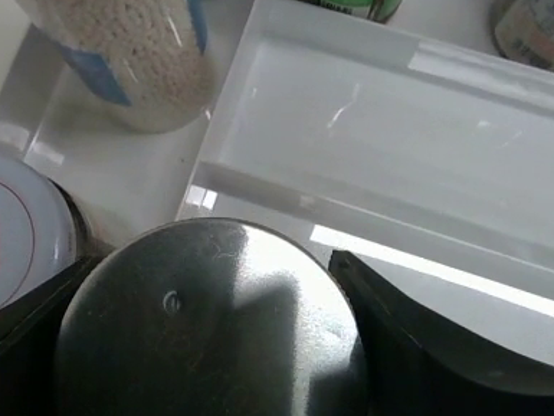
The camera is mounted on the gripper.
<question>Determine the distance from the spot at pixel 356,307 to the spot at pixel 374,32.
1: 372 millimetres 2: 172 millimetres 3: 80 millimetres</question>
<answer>2</answer>
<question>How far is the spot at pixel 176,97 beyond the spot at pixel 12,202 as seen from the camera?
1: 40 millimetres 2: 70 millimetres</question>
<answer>2</answer>
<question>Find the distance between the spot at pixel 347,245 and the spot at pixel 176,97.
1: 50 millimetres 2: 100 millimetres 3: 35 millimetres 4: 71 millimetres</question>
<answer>2</answer>
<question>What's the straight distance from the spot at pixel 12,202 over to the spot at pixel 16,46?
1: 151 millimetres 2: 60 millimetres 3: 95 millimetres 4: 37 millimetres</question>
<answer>1</answer>
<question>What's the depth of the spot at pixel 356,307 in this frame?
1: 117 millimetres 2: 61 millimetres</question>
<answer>1</answer>
